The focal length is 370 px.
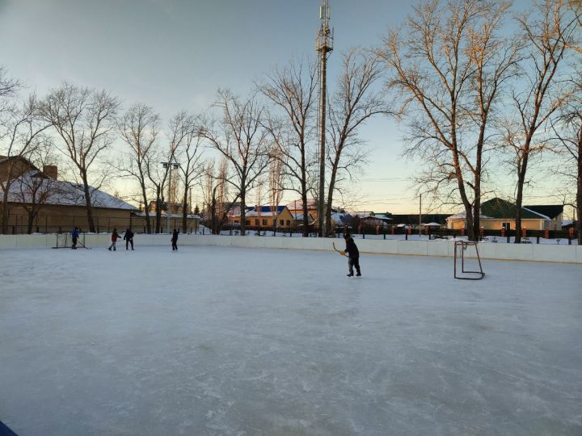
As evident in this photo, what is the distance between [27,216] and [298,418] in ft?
137

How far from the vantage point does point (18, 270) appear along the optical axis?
13531 mm

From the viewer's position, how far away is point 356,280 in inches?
474

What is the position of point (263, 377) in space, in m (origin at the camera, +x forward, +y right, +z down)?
(4.16, -0.31, 1.78)

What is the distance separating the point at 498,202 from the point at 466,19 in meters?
11.9

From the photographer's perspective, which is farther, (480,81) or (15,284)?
(480,81)

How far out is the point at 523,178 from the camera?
23.4 meters

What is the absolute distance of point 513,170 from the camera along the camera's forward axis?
2370 cm

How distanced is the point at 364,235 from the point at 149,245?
65.6ft

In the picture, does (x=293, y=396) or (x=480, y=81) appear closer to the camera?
(x=293, y=396)

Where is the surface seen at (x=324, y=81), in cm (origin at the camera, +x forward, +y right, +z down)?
(2534, 227, -922)

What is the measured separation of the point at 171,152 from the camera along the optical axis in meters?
38.9

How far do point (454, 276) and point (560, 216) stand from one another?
5605cm

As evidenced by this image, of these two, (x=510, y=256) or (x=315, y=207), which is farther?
(x=315, y=207)

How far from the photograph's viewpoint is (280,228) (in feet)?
166

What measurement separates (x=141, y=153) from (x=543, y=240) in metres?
38.7

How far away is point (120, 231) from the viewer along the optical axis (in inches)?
1650

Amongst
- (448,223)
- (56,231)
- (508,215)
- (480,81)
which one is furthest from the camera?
(448,223)

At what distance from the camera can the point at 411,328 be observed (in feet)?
20.8

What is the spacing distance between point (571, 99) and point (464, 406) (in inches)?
936

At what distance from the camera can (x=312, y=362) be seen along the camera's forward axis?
4629mm

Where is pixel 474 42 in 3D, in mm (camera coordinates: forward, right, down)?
(23062, 11280, -10832)

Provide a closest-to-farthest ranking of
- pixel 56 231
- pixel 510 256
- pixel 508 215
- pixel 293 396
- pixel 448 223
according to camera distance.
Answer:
pixel 293 396, pixel 510 256, pixel 56 231, pixel 508 215, pixel 448 223
